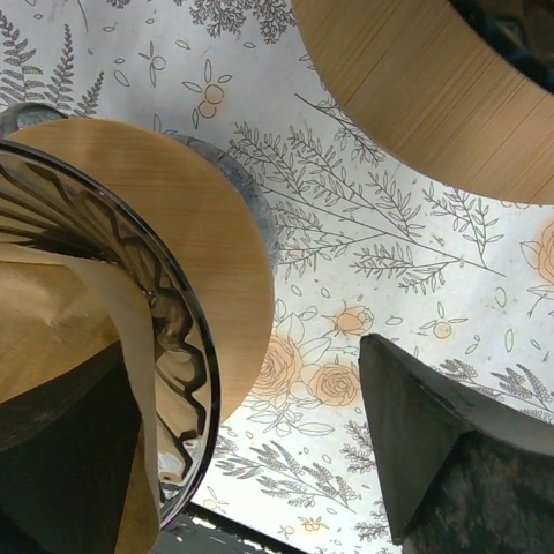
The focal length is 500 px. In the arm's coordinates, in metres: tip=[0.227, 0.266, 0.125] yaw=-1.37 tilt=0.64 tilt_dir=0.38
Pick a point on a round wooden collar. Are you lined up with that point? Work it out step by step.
Round wooden collar: at (148, 167)
Spot straight below the gripper: (259, 329)
Gap right in the picture ≈ -0.034 m
Gap up in the picture ≈ 0.052 m
Picture right, in the arm's axes = (cos(yaw), sin(yaw)) = (cos(-1.37), sin(-1.37)) = (0.199, -0.980)
Picture up, in the arm's axes = (-sin(yaw), cos(yaw)) = (0.980, 0.199)
Move = gap right * picture right + gap up * picture up = -0.034 * (0.199, -0.980) + 0.052 * (0.980, 0.199) = (0.044, 0.044) m
Goal = tip + move = (0.227, 0.266) + (0.044, 0.044) = (0.271, 0.310) m
Length of the move = sqrt(0.044^2 + 0.044^2) = 0.062 m
Lined up (within 0.02 m)? 0.062 >= 0.02, so no
